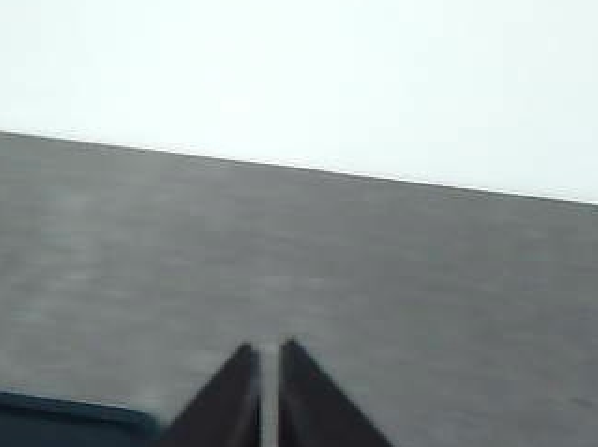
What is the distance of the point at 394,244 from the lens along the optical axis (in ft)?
2.160

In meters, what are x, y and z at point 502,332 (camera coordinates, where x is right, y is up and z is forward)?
(0.134, -0.072, 0.569)

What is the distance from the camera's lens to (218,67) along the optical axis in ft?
2.396

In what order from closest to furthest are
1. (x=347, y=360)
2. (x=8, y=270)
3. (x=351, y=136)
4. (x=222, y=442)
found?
(x=222, y=442)
(x=347, y=360)
(x=8, y=270)
(x=351, y=136)

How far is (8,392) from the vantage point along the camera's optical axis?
18.58 inches

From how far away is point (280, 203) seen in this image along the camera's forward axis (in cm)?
70.3

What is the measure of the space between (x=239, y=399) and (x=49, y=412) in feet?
1.259

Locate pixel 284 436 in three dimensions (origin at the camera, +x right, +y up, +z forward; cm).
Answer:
(-0.2, -2.7, 10.7)

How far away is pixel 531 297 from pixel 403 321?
0.106 m

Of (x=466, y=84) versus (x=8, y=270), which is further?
(x=466, y=84)

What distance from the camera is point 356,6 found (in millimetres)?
694

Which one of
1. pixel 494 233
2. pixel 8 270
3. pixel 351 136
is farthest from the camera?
pixel 351 136

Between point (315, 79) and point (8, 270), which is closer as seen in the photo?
point (8, 270)

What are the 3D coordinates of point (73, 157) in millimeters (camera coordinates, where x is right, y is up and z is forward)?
(-204, 60, 749)

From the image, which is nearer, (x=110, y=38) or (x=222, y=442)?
(x=222, y=442)

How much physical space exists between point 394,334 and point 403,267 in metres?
0.087

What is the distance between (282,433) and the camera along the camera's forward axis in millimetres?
106

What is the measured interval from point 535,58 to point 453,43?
0.068m

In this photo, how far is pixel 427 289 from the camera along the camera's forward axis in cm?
60.8

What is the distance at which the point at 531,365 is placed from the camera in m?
0.541

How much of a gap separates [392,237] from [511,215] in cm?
12.0

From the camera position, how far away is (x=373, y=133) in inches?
29.24

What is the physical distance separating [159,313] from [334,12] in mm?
303
